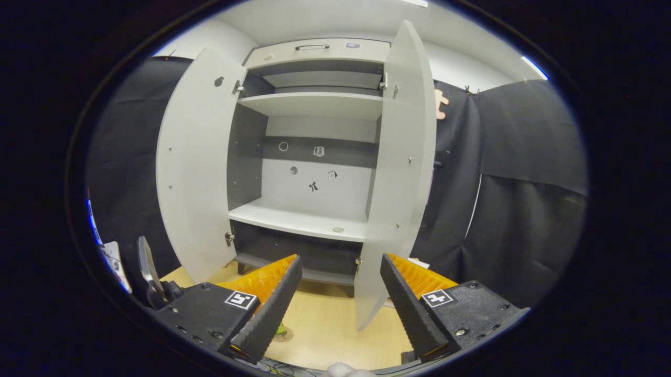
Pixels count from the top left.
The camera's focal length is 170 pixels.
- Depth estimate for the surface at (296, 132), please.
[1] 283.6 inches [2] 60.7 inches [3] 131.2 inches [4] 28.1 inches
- [4]
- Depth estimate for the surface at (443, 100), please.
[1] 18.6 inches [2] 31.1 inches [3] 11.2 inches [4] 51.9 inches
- [2]
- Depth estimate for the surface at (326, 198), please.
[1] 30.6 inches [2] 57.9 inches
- [1]
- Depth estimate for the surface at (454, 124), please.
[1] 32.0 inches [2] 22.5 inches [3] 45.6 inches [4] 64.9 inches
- [1]
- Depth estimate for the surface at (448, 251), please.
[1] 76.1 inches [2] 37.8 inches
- [2]
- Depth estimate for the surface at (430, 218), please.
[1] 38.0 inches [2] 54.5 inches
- [1]
